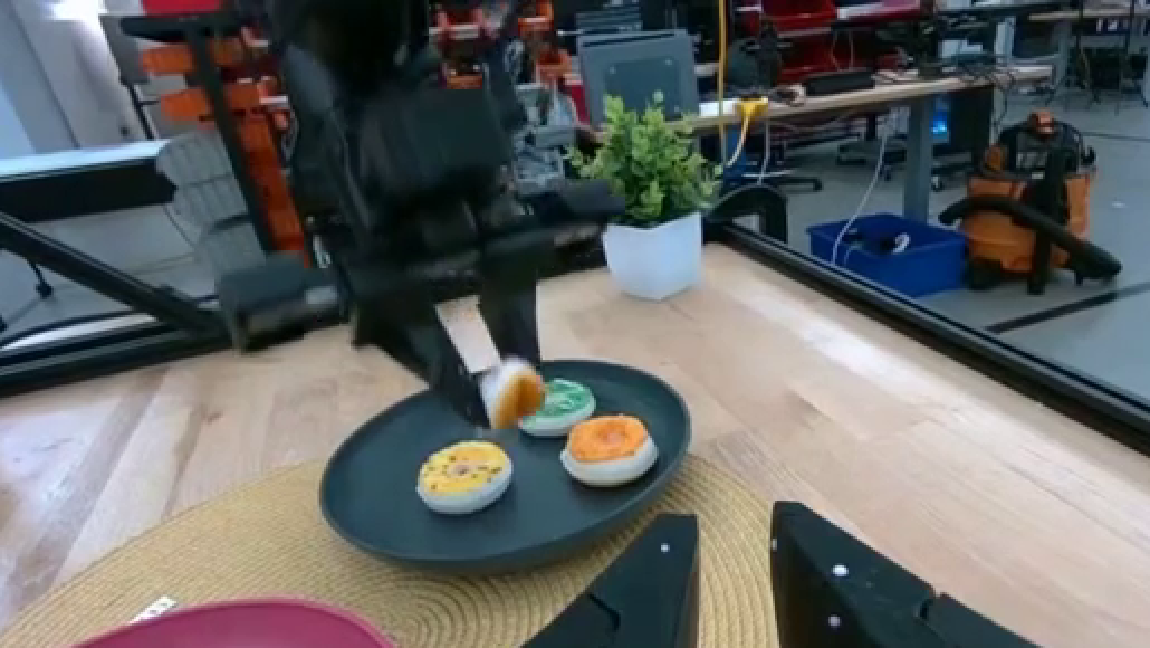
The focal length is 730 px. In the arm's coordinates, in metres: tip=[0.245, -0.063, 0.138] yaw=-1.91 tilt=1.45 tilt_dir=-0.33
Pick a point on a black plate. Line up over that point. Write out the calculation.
Black plate: pixel (554, 512)
Where the gripper would land: below the picture
Offset right in the picture: about -0.081 m
Offset up in the picture: about 0.205 m
Picture right, in the arm's axes = (cos(yaw), sin(yaw)) = (cos(-1.91), sin(-1.91)) = (-0.333, -0.943)
Picture up, in the arm's axes = (-sin(yaw), cos(yaw)) = (0.943, -0.333)
Move = offset right * picture right + offset up * picture up = -0.081 * (-0.333, -0.943) + 0.205 * (0.943, -0.333) = (0.220, 0.008) m
Target = tip + move = (0.245, -0.063) + (0.220, 0.008) = (0.465, -0.055) m
Distance to move = sqrt(0.220^2 + 0.008^2) = 0.220 m
Lined up before the move (within 0.02 m)? 0.220 >= 0.02, so no
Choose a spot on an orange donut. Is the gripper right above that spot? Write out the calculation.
Orange donut: pixel (608, 436)
Where the gripper would land: below the picture
Offset right in the picture: about -0.055 m
Offset up in the picture: about 0.245 m
Picture right, in the arm's axes = (cos(yaw), sin(yaw)) = (cos(-1.91), sin(-1.91)) = (-0.333, -0.943)
Picture up, in the arm's axes = (-sin(yaw), cos(yaw)) = (0.943, -0.333)
Move = offset right * picture right + offset up * picture up = -0.055 * (-0.333, -0.943) + 0.245 * (0.943, -0.333) = (0.249, -0.030) m
Target = tip + move = (0.245, -0.063) + (0.249, -0.030) = (0.494, -0.093) m
Distance to move = sqrt(0.249^2 + (-0.030)^2) = 0.251 m
Lined up (within 0.02 m)? 0.251 >= 0.02, so no
